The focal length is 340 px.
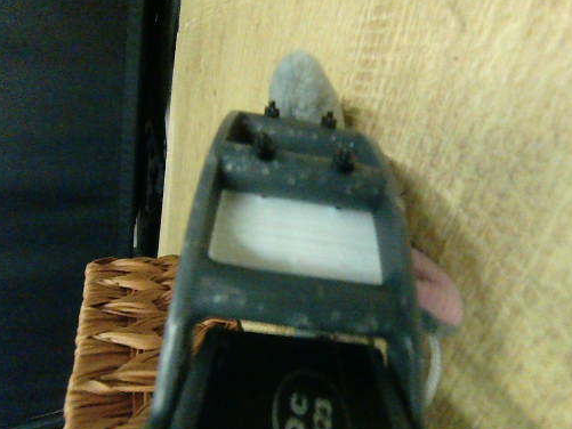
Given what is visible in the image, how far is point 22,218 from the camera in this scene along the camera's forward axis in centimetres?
46.2

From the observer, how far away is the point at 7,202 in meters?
0.448

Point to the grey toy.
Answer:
(301,85)

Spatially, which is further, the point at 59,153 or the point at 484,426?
the point at 59,153

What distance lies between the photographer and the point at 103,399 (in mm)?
128

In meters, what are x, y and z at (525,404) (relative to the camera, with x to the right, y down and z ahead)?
(0.042, 0.034, 0.059)

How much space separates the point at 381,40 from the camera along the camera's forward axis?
0.091 m

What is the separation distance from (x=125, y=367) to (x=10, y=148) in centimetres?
43.6

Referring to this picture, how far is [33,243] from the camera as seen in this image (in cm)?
47.8

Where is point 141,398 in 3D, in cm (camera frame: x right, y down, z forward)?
(-5.7, 7.3, 13.5)

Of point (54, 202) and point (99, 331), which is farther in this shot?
point (54, 202)

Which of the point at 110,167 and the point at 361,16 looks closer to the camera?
the point at 361,16

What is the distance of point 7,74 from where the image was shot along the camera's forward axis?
0.400 metres

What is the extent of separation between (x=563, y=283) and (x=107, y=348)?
0.163 metres

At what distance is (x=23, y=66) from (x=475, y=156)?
0.528 meters

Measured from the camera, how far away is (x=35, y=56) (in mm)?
406

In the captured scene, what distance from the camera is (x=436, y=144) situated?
7.5 cm
